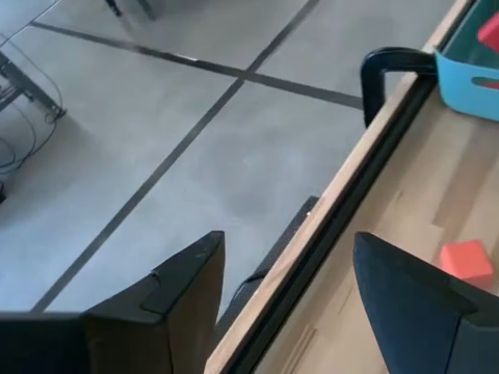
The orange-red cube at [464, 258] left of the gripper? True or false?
False
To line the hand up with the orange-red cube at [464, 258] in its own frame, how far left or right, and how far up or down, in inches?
Right: 6.2 in; down: 3.7 in
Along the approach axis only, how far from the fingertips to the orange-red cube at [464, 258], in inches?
About 5.8 in
